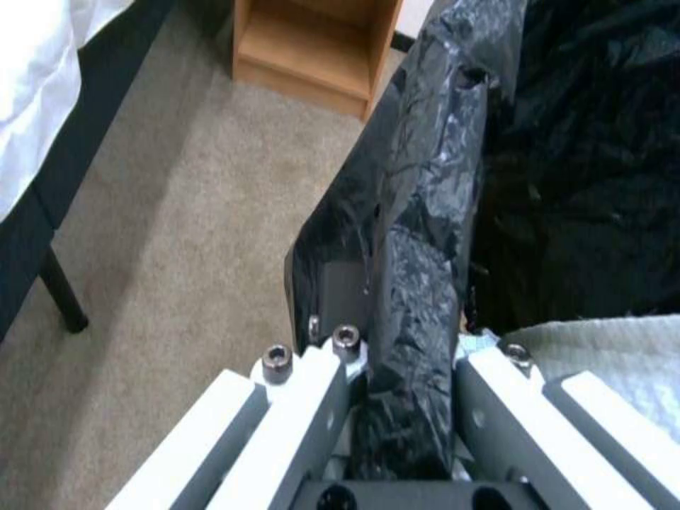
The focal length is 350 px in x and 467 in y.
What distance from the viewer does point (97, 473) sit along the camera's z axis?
48.2cm

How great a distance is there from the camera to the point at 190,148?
78.5 cm

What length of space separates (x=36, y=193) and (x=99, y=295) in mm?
254

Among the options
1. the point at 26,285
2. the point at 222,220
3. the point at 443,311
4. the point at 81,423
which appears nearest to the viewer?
the point at 443,311

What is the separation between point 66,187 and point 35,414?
10.31 inches

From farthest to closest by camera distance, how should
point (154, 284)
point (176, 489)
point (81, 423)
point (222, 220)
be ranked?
point (222, 220), point (154, 284), point (81, 423), point (176, 489)

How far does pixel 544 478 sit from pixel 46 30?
370 millimetres

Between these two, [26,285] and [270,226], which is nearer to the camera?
[26,285]

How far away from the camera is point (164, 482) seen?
6.3 centimetres

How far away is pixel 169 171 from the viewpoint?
2.430ft

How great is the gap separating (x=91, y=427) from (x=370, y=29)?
1.005m

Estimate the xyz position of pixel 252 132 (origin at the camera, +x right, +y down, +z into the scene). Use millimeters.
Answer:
(-220, -223, 867)

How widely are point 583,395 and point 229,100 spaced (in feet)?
3.084

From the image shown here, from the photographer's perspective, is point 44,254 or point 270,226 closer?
point 44,254

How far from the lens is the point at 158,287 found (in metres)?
0.624

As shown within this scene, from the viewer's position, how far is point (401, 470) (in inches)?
3.12

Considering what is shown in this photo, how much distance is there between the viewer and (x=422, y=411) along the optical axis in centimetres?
7.9

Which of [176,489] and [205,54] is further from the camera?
[205,54]

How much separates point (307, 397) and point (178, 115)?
87.0cm

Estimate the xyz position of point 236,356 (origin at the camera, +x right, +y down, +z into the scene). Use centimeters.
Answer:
(-18.4, 13.8, 61.0)

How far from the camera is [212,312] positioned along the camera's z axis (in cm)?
63.3

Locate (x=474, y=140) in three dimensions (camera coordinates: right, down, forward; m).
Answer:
(0.037, -0.023, 0.097)

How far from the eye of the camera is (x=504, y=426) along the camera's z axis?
75 millimetres
